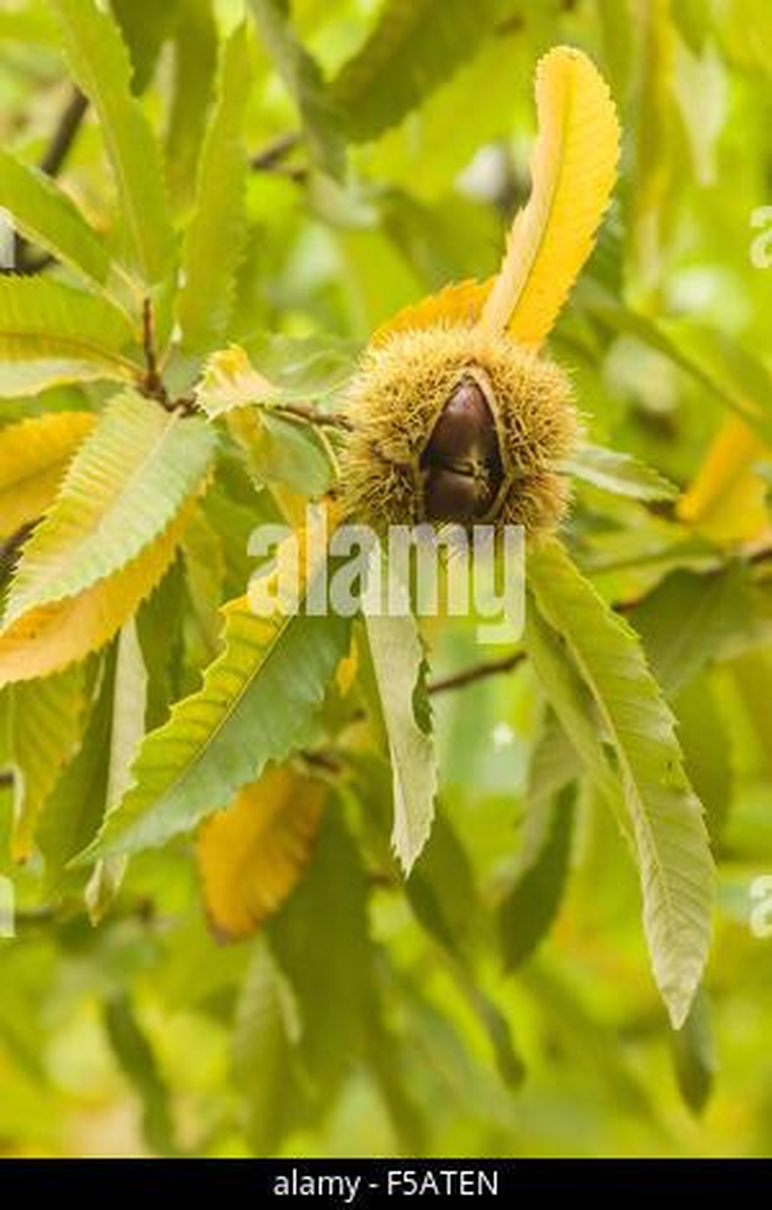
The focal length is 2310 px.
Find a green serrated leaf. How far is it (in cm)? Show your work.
Pixel: (639, 776)
Edge pixels: (551, 539), (680, 1023)
Span in pixels = √((680 - 551)² + (1023 - 539)²) = 501 px
Physical span ≈ 12.9 cm
Distance = focal length × physical span / span in pixels = 2310 × 12.9 / 501 = 59.5 cm
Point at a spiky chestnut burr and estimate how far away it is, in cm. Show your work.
Pixel: (456, 433)
Edge pixels: (353, 428), (577, 436)
Span in pixels = √((577 - 353)² + (436 - 428)²) = 224 px
Physical span ≈ 5.7 cm
Distance = focal length × physical span / span in pixels = 2310 × 5.7 / 224 = 58.8 cm
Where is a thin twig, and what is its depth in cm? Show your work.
Pixel: (150, 359)
Edge pixels: (142, 299), (163, 405)
Span in pixels = √((163 - 142)² + (405 - 299)²) = 108 px
Physical span ≈ 3.2 cm
Distance = focal length × physical span / span in pixels = 2310 × 3.2 / 108 = 68.4 cm
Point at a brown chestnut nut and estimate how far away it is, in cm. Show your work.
Pixel: (464, 428)
Edge pixels: (449, 462), (479, 390)
Span in pixels = √((479 - 449)² + (462 - 390)²) = 78 px
Physical span ≈ 2.0 cm
Distance = focal length × physical span / span in pixels = 2310 × 2.0 / 78 = 59.2 cm
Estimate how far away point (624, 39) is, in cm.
85.9
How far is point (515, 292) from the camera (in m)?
0.60
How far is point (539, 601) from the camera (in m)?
0.61
